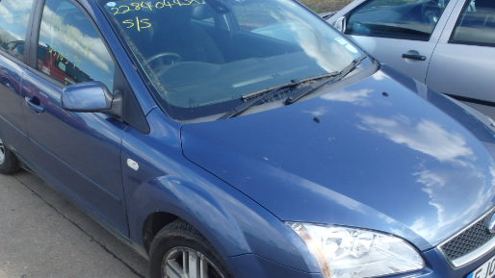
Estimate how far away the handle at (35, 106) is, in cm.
283.5
